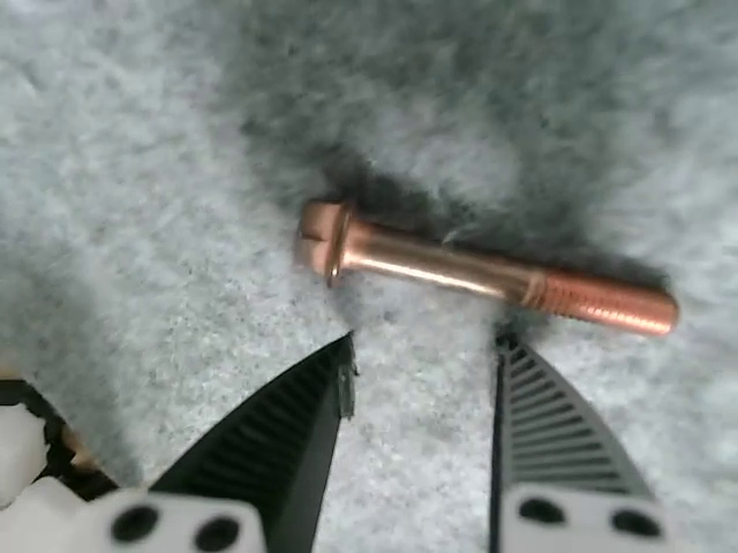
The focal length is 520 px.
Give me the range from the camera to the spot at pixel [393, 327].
I'd estimate 118 mm.
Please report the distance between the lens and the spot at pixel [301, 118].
Its depth is about 98 mm.
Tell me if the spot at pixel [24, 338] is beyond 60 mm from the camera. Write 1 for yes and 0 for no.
1
